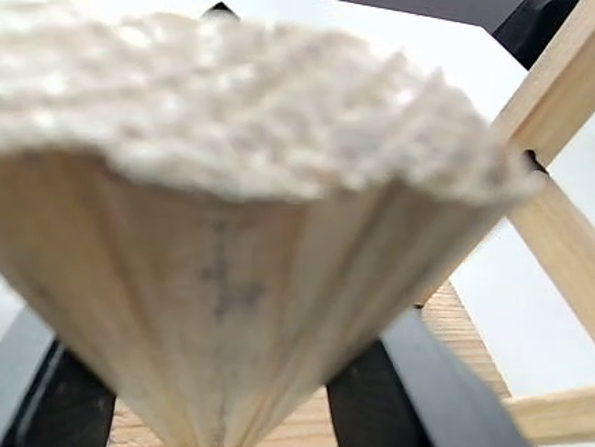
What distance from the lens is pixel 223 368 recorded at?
6.5cm

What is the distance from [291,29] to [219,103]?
0.050 ft

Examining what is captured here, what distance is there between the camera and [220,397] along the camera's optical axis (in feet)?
0.242

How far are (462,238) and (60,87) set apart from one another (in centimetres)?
4.6

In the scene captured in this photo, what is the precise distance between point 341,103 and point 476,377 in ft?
0.146

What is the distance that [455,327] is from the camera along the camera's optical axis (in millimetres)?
278

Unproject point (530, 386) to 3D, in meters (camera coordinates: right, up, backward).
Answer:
(0.153, -0.109, -0.302)

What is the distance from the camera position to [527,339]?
13.00 inches

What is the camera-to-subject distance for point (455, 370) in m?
0.065

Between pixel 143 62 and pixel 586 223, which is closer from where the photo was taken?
pixel 143 62

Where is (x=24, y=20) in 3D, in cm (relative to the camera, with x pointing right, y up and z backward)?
(-2.9, 2.2, -4.2)

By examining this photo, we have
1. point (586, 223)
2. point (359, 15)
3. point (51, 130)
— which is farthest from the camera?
point (359, 15)

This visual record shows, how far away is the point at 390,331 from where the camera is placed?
7.0cm

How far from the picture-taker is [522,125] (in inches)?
7.73

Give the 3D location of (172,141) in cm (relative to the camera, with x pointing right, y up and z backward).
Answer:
(-1.2, 0.8, -3.9)

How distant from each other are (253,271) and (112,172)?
0.78 inches

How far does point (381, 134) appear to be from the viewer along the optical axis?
0.152 ft

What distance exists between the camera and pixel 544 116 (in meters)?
0.195

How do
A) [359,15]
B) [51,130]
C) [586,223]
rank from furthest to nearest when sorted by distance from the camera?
[359,15] → [586,223] → [51,130]

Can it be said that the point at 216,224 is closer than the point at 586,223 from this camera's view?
Yes

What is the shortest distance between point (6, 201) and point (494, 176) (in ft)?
0.164
